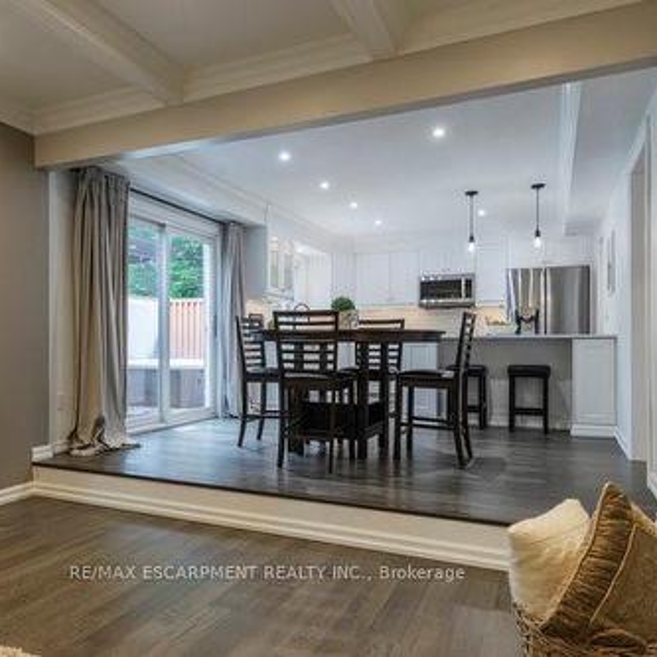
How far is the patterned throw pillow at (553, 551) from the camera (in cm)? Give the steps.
Edge pixels: (576, 498), (532, 616)
Real size ~ 34.1 cm
Size in pixels = sqrt((576 - 532)**2 + (616 - 498)**2) = 126 px
Focal length ~ 570 px
Depth = focal length * real size / size in pixels = 570 * 34.1 / 126 = 154.3 cm
